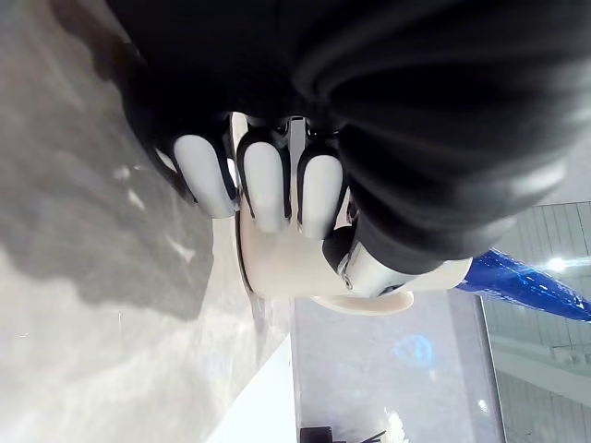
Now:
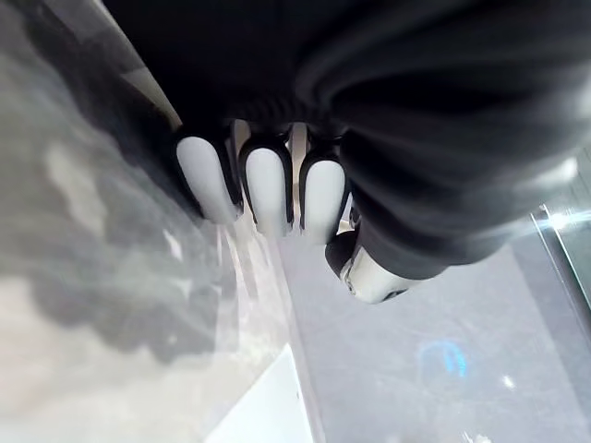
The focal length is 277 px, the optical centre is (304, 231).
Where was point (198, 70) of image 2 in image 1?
on the gripper
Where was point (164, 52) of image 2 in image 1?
on the gripper
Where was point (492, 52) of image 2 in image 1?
on the gripper
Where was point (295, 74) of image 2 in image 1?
on the gripper
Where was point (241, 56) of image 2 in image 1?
on the gripper
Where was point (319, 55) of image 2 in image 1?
on the gripper
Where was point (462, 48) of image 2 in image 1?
on the gripper
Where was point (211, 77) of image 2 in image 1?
on the gripper
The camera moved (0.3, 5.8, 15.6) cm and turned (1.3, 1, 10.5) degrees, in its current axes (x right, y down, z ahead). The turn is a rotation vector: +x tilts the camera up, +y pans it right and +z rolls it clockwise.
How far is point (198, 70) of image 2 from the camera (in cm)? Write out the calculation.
Same point in image 1: it moves with the camera, so can't triangulate
Estimated depth ~ 6.9 cm
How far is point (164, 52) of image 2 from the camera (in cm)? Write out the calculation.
Same point in image 1: it moves with the camera, so can't triangulate
Estimated depth ~ 6.4 cm
